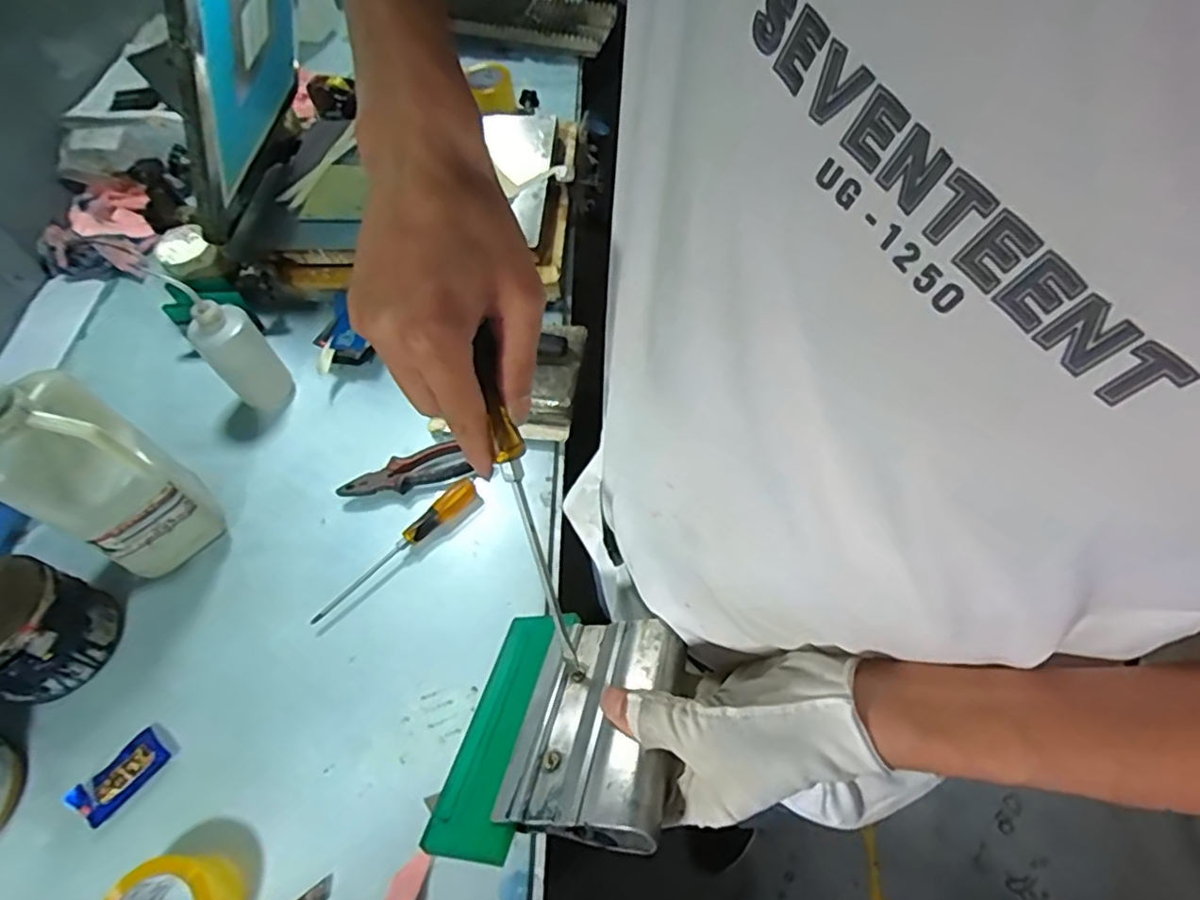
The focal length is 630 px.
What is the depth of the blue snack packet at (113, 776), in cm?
65.8
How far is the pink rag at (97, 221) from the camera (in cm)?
110.9
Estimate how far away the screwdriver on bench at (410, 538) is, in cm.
76.7
